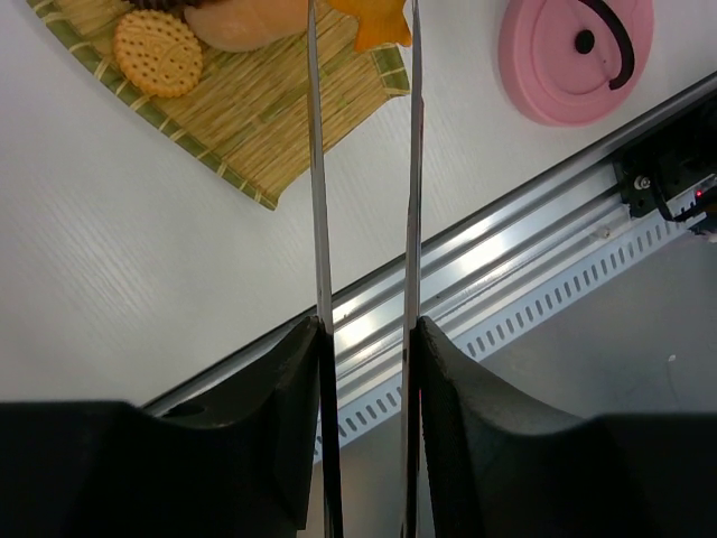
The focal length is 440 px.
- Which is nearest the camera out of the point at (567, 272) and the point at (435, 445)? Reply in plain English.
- Should be the point at (435, 445).
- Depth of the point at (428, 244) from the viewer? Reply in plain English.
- Approximately 371 millimeters.
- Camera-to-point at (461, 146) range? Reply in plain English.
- That's 348 millimeters.
